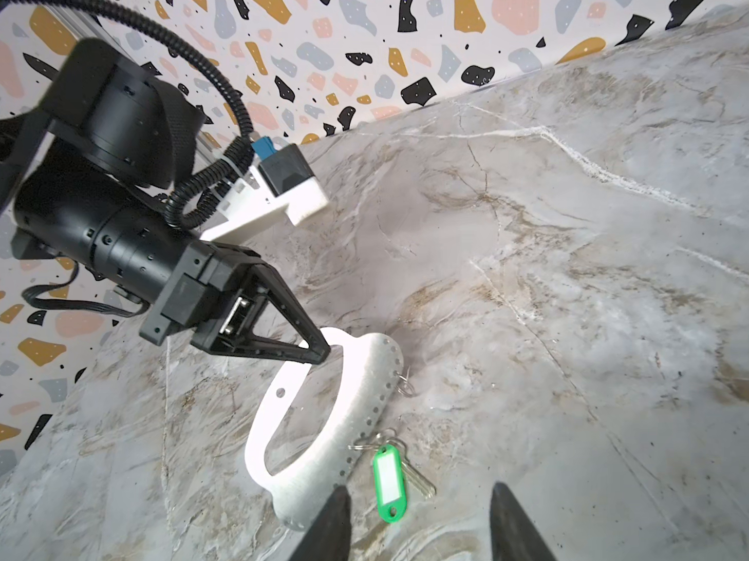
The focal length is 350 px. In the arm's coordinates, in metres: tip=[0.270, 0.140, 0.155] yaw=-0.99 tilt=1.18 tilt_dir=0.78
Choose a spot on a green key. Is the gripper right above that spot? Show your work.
Green key: at (391, 492)
Going straight down, the gripper lands at: (527, 553)
Error right in the picture ≈ -0.087 m
Error up in the picture ≈ 0.034 m
Picture right, in the arm's axes = (cos(yaw), sin(yaw)) = (cos(-0.99), sin(-0.99)) = (0.549, -0.836)
Picture up, in the arm's axes = (-sin(yaw), cos(yaw)) = (0.836, 0.549)
Move = error right × picture right + error up × picture up = -0.087 × (0.549, -0.836) + 0.034 × (0.836, 0.549) = (-0.019, 0.091) m
Target = tip + move = (0.270, 0.140) + (-0.019, 0.091) = (0.251, 0.231) m
Distance to move = √((-0.019)² + 0.091²) = 0.093 m
Lined up (within 0.02 m)? 0.093 ≥ 0.02, so no
